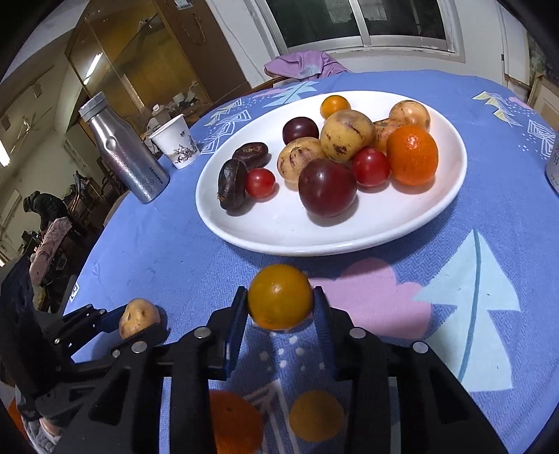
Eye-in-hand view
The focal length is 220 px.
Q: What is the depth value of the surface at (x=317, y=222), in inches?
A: 6.1 in.
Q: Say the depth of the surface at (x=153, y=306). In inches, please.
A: 6.0 in.
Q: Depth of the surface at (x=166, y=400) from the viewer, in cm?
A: 11.3 cm.
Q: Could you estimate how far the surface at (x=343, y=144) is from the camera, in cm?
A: 13.5 cm.
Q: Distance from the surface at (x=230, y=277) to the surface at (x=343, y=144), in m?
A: 0.130 m.
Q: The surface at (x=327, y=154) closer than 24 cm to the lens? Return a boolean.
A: True
